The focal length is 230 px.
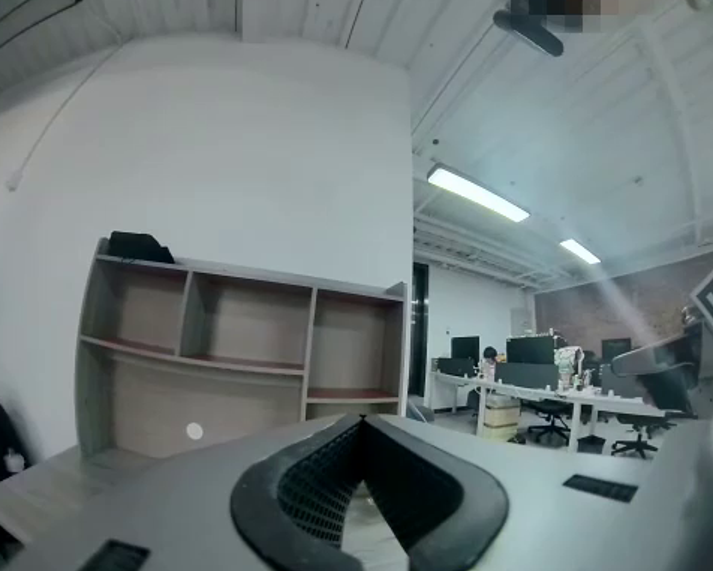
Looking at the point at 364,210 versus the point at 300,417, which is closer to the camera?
the point at 300,417

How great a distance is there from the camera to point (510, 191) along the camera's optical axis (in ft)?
7.316

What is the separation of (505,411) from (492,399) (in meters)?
0.260

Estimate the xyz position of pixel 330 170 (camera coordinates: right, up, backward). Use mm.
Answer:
(-101, 444, -818)

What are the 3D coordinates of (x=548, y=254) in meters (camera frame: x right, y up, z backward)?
(3.491, 0.629, -3.338)

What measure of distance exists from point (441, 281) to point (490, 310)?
1.344 metres

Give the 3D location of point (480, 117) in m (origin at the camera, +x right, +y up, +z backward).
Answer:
(0.999, 1.405, -1.491)

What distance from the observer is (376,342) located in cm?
71.2

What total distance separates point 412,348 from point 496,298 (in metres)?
2.278

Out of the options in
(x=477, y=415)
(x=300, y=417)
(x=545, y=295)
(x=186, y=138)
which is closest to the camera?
(x=300, y=417)

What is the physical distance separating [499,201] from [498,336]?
3434 millimetres

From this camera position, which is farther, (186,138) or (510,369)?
(510,369)

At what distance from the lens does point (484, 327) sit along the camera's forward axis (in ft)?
13.621

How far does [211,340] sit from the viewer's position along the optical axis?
0.574m

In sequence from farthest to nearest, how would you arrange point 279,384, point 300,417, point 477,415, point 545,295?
point 545,295
point 477,415
point 279,384
point 300,417

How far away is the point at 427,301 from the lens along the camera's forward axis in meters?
3.989

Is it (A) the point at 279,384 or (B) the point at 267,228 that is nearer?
(A) the point at 279,384

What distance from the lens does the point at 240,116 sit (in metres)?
0.764

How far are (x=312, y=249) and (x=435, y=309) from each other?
144.91 inches

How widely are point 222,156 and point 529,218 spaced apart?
3.342m

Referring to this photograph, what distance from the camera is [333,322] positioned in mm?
689

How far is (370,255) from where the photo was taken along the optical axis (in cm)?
78.4

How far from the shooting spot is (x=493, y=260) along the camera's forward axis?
153.23 inches
